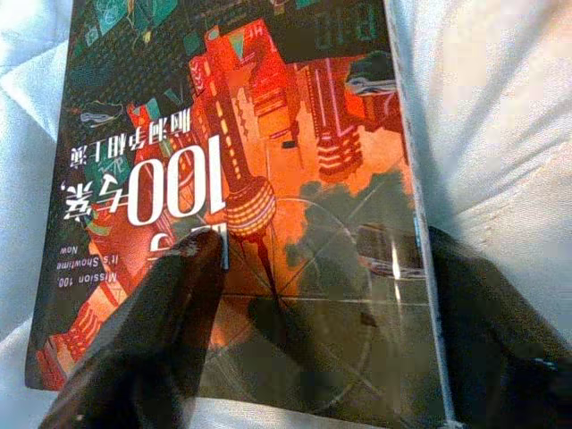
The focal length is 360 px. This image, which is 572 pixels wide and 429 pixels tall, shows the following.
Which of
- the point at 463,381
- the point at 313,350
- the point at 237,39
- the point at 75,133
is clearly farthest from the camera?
the point at 75,133

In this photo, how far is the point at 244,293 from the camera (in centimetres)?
10.3

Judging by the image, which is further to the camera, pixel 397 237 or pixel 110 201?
pixel 110 201

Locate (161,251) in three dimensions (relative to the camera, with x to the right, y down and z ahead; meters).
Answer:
(-0.040, 0.013, 0.117)

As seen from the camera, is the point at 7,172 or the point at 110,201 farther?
the point at 7,172

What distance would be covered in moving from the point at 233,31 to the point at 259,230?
2.55 inches

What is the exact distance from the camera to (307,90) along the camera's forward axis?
0.100 meters

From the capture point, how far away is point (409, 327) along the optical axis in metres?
0.078

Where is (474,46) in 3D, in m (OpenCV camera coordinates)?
(0.048, -0.042, 0.091)

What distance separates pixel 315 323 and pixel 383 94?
60 mm

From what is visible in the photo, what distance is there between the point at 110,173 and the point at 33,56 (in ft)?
0.289

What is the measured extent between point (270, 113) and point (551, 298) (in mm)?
84

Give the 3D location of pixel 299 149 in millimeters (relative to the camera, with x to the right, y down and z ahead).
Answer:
(4, -17, 100)

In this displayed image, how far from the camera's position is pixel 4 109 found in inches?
6.81

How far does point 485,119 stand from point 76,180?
0.142m

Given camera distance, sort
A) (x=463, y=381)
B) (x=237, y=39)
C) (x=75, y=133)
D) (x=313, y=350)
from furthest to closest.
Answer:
(x=75, y=133) > (x=237, y=39) > (x=313, y=350) > (x=463, y=381)

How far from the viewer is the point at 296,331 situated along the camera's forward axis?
95mm

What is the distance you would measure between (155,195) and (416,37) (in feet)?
0.312

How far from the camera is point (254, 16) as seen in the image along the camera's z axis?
0.364 feet

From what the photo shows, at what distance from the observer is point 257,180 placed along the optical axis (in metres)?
0.106

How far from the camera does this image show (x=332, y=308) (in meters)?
0.090

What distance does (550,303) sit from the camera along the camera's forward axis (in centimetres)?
8.0

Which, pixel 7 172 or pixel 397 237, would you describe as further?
pixel 7 172
